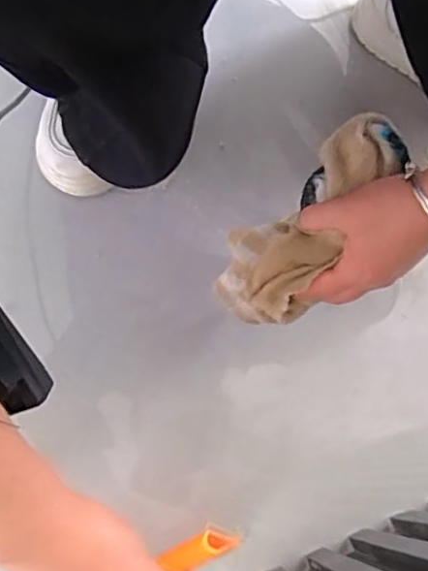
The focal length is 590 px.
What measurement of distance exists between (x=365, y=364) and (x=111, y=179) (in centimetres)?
29.1

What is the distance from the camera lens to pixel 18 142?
0.62m

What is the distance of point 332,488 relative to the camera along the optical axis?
1.679ft

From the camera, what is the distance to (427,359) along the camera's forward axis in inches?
21.83

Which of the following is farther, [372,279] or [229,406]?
[229,406]

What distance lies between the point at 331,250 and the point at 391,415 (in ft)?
0.64

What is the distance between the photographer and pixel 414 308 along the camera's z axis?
22.28 inches

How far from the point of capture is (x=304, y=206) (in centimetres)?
45.1

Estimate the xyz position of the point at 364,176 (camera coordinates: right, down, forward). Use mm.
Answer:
(108, -78, 430)

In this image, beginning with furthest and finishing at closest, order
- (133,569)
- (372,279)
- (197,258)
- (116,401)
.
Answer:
(197,258) → (116,401) → (372,279) → (133,569)

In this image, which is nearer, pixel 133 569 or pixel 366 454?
pixel 133 569

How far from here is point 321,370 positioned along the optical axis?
0.55 m

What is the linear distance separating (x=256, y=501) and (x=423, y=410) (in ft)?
0.58

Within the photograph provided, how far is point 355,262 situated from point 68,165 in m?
0.29

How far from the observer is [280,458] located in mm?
517

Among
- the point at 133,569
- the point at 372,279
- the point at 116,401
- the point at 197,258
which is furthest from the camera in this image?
the point at 197,258

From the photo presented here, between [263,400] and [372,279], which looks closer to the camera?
[372,279]

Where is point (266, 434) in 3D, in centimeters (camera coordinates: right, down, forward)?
(4.8, 13.5, 52.5)

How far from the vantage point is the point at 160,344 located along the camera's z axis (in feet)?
1.77

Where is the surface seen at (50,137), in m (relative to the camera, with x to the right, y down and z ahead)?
(-0.154, -0.140, 0.559)

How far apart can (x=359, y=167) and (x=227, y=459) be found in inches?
10.63

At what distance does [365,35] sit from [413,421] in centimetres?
42.2

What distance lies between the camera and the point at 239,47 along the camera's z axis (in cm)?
65.2
